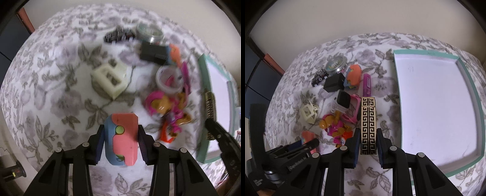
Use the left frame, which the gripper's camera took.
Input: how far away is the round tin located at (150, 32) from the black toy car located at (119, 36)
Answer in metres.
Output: approximately 0.075 metres
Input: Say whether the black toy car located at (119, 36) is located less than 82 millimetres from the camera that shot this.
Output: no
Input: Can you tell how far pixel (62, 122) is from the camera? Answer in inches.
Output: approximately 5.7 inches
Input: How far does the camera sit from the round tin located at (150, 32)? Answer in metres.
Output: approximately 0.159 metres
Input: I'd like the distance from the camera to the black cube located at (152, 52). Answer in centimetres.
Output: approximately 14.7 centimetres
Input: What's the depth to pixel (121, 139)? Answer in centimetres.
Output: approximately 10.4 centimetres
